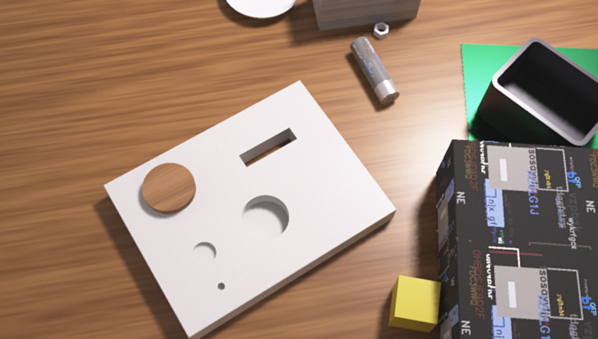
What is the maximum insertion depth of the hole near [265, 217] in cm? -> 1.3
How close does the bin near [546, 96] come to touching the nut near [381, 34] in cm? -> 10.8
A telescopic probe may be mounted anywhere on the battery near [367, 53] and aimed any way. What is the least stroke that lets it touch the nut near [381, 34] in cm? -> 1.5
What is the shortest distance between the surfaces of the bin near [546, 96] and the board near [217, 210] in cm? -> 12.2
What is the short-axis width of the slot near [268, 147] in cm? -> 1.3
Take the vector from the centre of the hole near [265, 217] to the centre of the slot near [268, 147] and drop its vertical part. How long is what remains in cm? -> 6.3
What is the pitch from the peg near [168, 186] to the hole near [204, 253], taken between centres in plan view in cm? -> 6.2
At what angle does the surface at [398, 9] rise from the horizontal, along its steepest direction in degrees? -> 90
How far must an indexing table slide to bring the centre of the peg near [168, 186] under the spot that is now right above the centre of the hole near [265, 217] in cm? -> 8.1
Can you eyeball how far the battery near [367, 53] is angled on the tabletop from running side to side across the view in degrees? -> 66
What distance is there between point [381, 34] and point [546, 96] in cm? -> 16.0
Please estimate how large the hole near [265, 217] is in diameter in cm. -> 3.9
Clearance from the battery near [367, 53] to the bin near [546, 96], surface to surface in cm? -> 7.1
